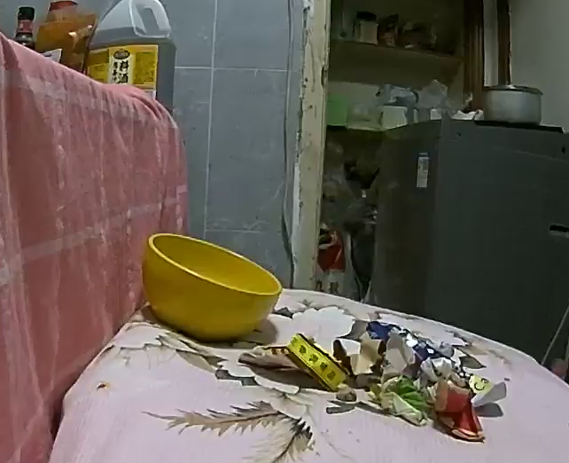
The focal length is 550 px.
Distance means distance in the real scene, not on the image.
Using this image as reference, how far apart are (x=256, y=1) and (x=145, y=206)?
0.537 metres

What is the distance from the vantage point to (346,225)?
6.514ft

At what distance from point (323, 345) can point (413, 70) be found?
2021 millimetres

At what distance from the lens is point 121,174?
0.517 m

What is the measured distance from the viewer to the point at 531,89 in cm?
153.2

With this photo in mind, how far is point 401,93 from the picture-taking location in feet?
7.677

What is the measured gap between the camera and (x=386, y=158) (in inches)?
69.60

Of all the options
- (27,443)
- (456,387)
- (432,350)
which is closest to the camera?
(27,443)

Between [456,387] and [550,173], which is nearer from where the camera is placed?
[456,387]

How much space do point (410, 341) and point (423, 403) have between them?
7.4cm

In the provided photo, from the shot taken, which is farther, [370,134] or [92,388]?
[370,134]

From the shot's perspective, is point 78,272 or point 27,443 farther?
point 78,272

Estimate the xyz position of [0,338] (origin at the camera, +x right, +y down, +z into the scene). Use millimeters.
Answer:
(-149, 51, 255)

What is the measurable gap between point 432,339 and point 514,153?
1009 mm

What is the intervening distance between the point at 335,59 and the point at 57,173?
209.3cm

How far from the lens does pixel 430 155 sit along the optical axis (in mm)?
1407

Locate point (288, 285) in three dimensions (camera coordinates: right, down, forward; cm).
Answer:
(0.7, 9.9, 100.5)

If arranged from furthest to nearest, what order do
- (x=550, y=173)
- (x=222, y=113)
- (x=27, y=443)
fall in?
(x=550, y=173), (x=222, y=113), (x=27, y=443)

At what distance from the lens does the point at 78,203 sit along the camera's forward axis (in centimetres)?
39.3

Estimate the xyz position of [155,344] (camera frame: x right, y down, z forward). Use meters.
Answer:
(-0.107, 0.092, 0.436)

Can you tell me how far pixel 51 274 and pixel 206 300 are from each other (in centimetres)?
15.6

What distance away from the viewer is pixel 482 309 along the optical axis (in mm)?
1415

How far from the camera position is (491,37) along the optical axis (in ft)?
6.984
